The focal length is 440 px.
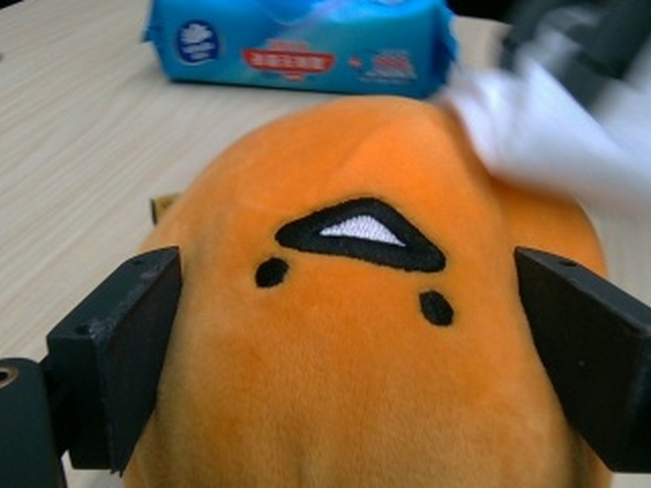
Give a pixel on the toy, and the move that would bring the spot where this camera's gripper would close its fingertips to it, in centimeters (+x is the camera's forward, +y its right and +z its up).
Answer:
[363, 306], offset (-3.8, 0.2, -0.3)

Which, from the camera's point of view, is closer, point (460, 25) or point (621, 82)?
point (621, 82)

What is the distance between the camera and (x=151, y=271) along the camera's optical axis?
7.9 centimetres

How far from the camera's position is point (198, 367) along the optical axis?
7.6cm

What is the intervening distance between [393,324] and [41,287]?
0.175m

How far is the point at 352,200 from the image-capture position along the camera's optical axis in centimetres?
8.5

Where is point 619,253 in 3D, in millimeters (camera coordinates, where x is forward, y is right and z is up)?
(209, 136, -4)

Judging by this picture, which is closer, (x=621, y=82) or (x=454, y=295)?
(x=454, y=295)

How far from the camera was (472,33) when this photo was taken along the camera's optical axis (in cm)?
38.8

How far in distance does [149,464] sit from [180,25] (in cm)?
28.7

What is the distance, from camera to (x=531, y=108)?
0.097m

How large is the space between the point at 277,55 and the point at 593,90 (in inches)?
8.76

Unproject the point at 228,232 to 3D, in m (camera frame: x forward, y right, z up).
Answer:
(0.086, -0.019, 0.002)

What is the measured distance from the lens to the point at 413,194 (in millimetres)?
86

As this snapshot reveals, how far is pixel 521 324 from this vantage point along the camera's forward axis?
0.275 ft

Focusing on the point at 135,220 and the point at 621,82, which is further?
the point at 135,220

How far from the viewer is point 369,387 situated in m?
0.069

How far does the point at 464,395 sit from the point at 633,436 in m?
0.025
